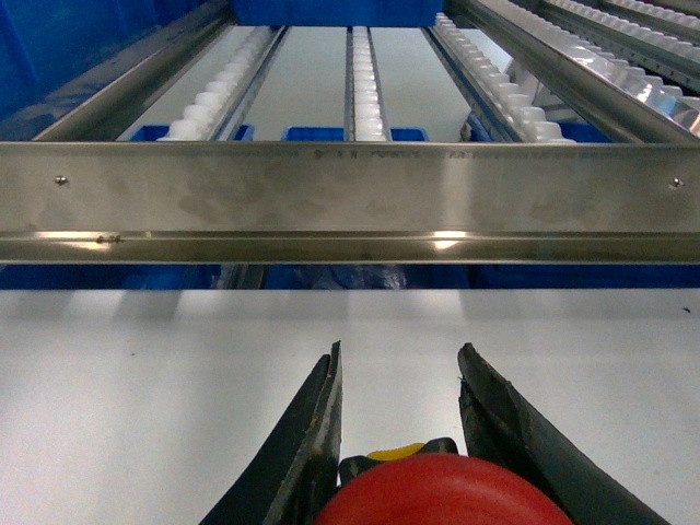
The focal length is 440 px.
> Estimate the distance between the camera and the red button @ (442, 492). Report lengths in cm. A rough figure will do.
6
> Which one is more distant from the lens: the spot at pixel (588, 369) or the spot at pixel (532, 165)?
spot at pixel (588, 369)
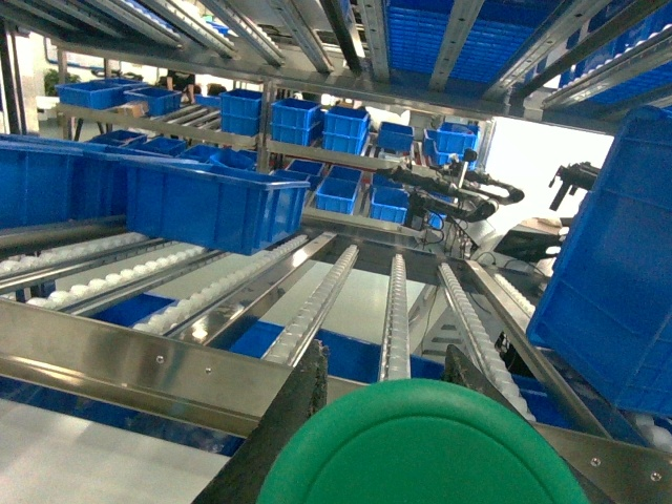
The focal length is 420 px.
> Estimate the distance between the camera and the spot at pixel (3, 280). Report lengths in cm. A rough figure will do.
61
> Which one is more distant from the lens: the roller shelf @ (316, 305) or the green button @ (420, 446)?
roller shelf
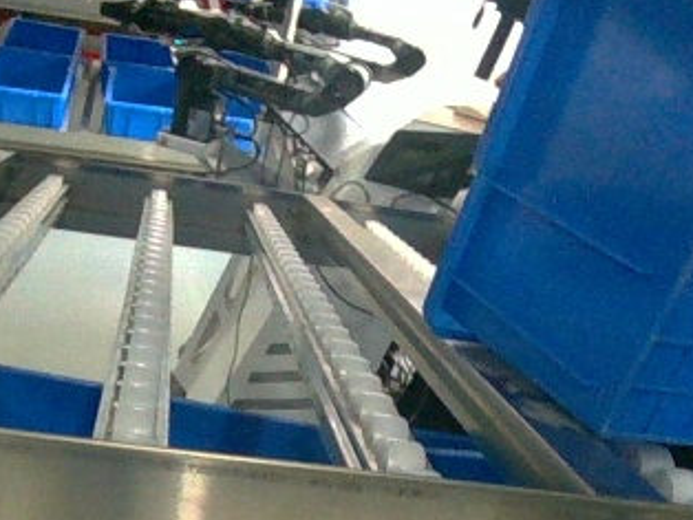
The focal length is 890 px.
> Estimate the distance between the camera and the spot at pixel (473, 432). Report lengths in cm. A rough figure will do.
52
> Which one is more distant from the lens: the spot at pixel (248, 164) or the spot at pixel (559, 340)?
spot at pixel (248, 164)
